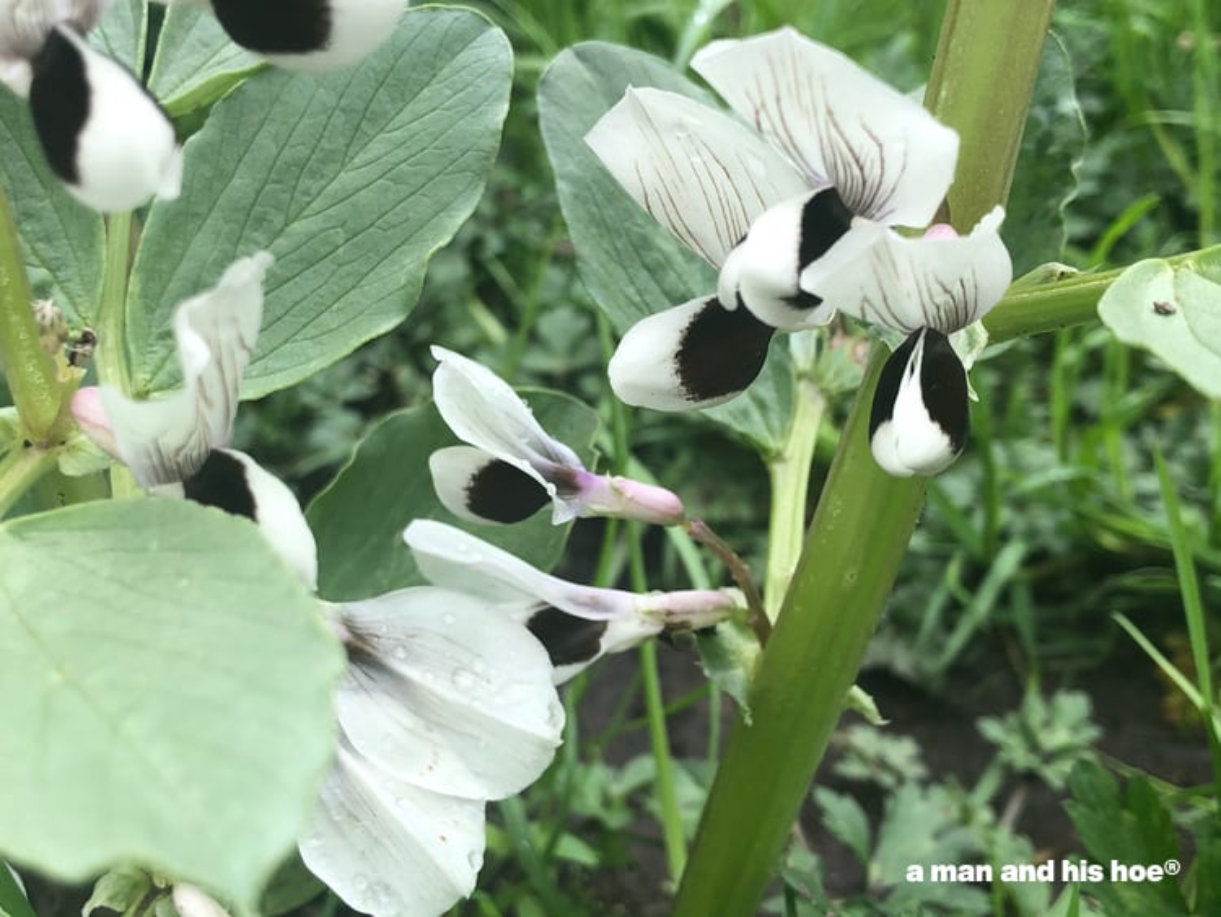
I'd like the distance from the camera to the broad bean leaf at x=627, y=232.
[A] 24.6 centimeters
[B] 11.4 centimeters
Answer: [A] 24.6 centimeters
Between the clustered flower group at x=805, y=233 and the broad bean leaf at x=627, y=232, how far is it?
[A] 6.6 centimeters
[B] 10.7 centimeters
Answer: [A] 6.6 centimeters
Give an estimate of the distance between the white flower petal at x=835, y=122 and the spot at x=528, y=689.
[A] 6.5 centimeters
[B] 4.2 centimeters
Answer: [A] 6.5 centimeters
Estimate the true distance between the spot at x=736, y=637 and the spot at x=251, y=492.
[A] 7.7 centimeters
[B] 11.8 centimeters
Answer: [A] 7.7 centimeters
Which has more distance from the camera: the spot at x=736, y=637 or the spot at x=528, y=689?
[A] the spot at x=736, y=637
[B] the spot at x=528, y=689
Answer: [A] the spot at x=736, y=637
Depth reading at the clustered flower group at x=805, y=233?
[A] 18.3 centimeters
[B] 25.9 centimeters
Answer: [A] 18.3 centimeters
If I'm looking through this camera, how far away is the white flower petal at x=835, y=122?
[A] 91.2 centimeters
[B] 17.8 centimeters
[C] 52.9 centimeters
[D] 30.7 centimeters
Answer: [B] 17.8 centimeters
